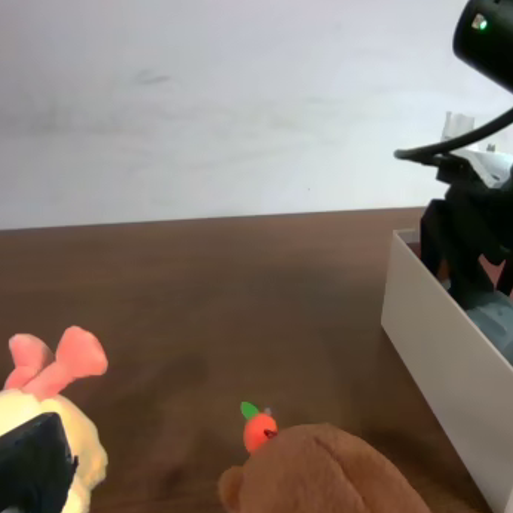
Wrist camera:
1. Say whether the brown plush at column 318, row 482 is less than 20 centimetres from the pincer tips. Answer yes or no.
yes
